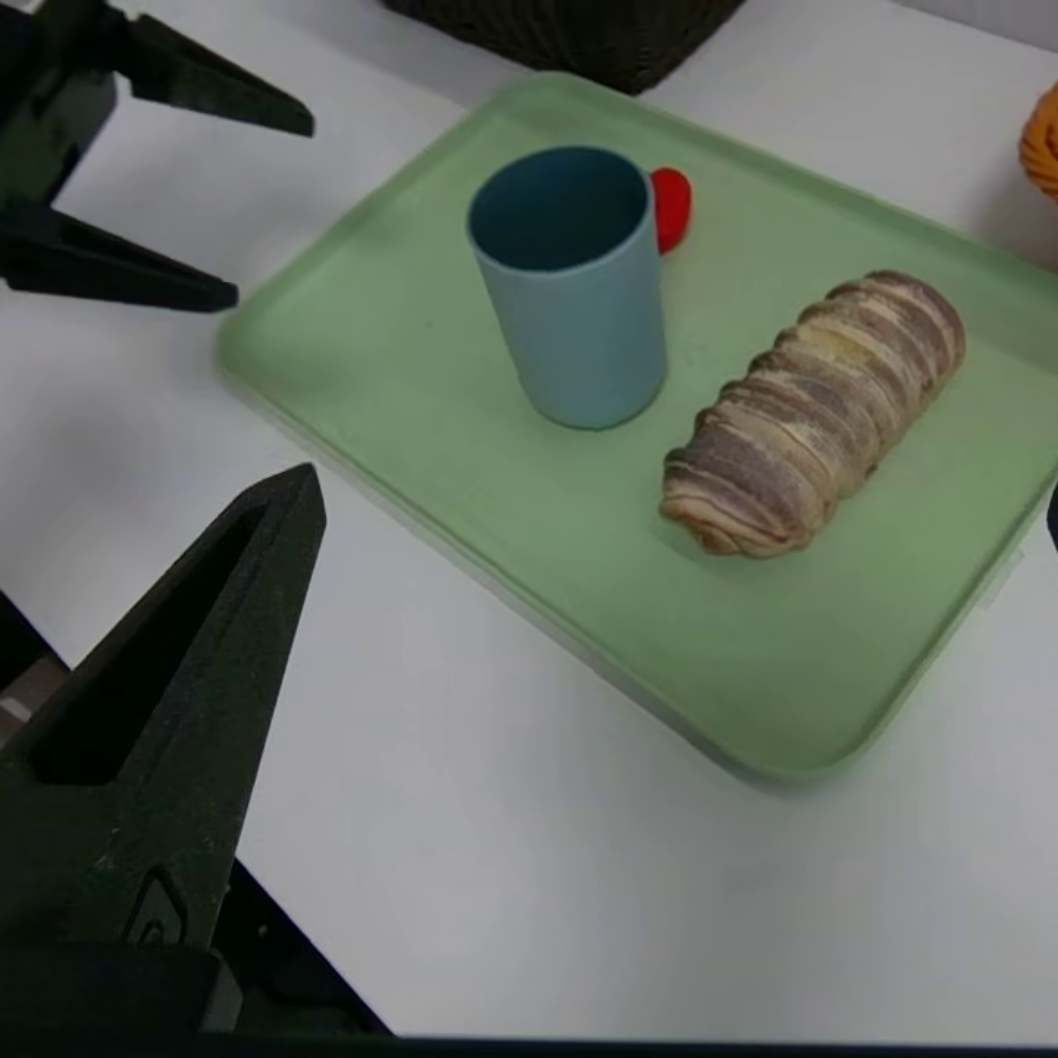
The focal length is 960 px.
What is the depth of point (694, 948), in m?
0.32
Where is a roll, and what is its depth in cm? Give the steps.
Position in the image: (814, 413)
Opposite edges: (753, 360), (875, 471)
Size in pixels = sqrt((875 - 753)^2 + (471 - 360)^2) = 165 px
True size: about 6.7 cm
Depth = focal length * true size / size in pixels = 960 * 6.7 / 165 = 39.0 cm
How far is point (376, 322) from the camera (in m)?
0.49
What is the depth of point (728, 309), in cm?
45.8
